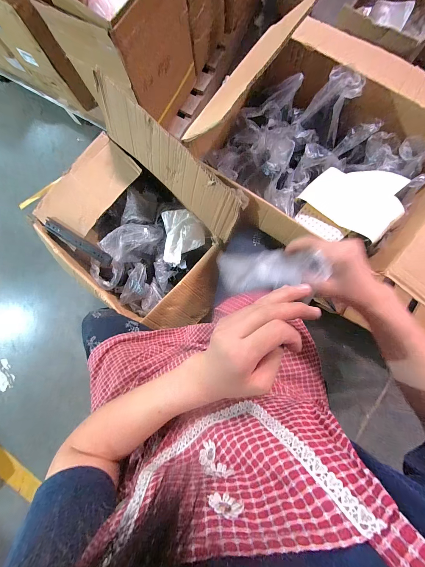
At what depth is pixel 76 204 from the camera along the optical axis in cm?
64.7

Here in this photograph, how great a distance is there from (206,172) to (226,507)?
520mm

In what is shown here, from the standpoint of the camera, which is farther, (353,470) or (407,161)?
(407,161)

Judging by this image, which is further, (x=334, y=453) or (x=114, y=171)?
(x=114, y=171)

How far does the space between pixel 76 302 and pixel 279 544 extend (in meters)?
1.212

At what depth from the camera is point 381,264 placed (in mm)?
475

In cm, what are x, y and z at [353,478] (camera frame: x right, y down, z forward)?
(11.8, 16.3, 18.9)

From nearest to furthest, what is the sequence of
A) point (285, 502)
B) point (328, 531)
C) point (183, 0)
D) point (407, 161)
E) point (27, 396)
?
point (328, 531), point (285, 502), point (407, 161), point (183, 0), point (27, 396)

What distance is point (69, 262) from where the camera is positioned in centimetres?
68.4

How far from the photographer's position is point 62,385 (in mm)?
1188

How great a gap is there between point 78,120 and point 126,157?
32.50 inches

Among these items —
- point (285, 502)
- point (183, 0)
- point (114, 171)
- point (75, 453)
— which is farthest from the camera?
point (183, 0)

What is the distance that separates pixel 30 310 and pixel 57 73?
42.04 inches

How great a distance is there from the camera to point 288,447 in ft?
0.721

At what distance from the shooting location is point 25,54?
0.843 metres

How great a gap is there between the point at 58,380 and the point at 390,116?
167.0 cm

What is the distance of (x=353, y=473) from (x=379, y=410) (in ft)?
2.951

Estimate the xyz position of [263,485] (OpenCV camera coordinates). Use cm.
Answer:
(4.8, 18.8, 21.0)

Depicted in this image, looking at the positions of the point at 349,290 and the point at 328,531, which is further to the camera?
the point at 349,290

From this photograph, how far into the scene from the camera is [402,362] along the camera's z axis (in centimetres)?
31.5

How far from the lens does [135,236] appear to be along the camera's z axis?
2.283 feet

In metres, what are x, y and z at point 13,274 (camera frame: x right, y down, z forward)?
(-1.058, -0.049, 1.193)

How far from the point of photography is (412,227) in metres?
0.493
